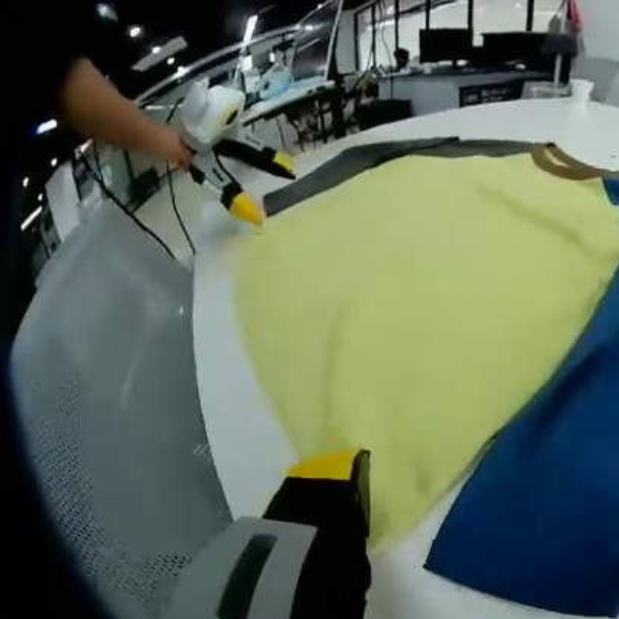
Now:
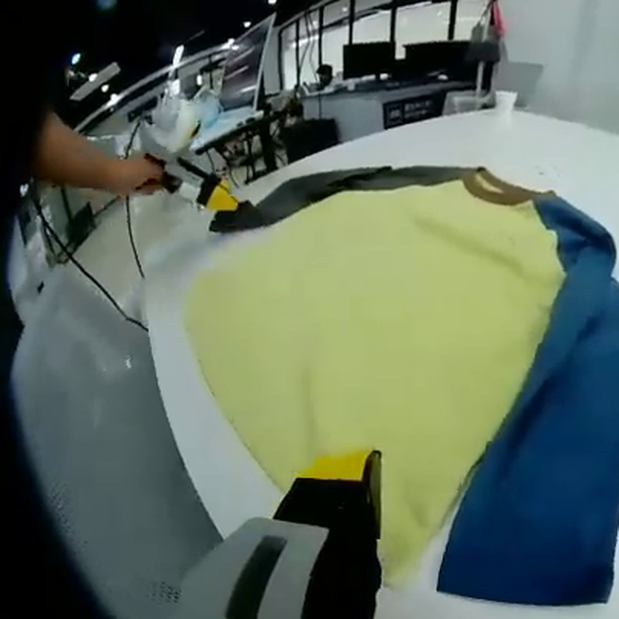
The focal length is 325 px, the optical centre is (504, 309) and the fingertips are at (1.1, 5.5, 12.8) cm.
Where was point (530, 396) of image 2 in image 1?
[572, 368]
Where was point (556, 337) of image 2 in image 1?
[610, 312]
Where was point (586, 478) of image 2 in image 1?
[617, 469]
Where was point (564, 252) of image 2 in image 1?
out of view
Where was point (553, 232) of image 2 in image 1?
out of view
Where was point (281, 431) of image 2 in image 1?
[307, 389]
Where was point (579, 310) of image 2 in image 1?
out of view
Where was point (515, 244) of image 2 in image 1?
[582, 221]
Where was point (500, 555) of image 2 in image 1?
[503, 542]
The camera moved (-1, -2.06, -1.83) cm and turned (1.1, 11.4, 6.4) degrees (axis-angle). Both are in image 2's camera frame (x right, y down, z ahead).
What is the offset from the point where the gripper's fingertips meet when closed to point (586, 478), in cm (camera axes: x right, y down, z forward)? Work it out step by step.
Match in image 1: (617, 469)
Lens distortion: too large to triangulate
Estimated depth ~ 16.6 cm
Right of the camera ~ 4.7 cm
Down from the camera ~ 9.8 cm
From the fingertips = (right, down, depth) - fingertips = (4.7, 9.8, 16.6) - (1.1, 5.5, 12.8) = (3.6, 4.3, 3.8) cm
Between the fingers? no
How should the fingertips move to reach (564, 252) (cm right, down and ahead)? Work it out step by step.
Match in image 1: out of view, so can't triangulate
Estimated depth ~ 32.0 cm
Right of the camera ~ 6.1 cm
Down from the camera ~ -5.8 cm
From the fingertips = (right, down, depth) - fingertips = (6.1, -5.8, 32.0) - (1.1, 5.5, 12.8) = (5.0, -11.3, 19.2) cm
Between the fingers? no
